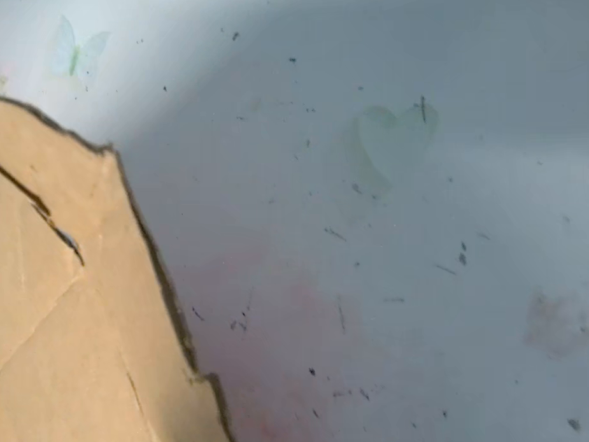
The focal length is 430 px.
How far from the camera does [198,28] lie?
9.83 inches

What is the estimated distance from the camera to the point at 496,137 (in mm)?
212

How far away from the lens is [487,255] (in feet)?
0.684

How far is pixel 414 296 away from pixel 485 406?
0.177 feet

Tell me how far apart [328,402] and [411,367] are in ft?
0.141

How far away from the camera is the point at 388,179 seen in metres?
0.220

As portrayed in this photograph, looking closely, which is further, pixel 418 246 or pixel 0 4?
pixel 0 4

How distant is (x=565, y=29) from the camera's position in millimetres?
211

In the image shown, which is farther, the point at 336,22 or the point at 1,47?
the point at 1,47

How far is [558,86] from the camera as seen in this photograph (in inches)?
8.24

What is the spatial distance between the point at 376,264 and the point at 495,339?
0.058 metres

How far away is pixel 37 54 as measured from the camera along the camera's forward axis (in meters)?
0.276

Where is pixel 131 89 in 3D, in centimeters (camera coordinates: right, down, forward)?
(-9.8, -7.2, 25.7)

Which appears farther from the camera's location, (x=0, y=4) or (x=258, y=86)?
(x=0, y=4)

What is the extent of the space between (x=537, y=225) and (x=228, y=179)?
0.462 ft

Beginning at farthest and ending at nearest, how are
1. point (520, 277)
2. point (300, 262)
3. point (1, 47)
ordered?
point (1, 47)
point (300, 262)
point (520, 277)

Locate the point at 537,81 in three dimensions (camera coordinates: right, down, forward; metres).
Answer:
(0.095, -0.050, 0.211)

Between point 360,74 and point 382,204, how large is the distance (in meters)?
0.059

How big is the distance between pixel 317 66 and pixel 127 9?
12.1 centimetres

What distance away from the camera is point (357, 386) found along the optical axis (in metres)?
0.214

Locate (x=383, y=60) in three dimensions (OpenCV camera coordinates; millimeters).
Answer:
(38, -67, 226)

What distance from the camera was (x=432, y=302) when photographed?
211 millimetres

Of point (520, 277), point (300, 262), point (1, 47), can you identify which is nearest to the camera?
point (520, 277)
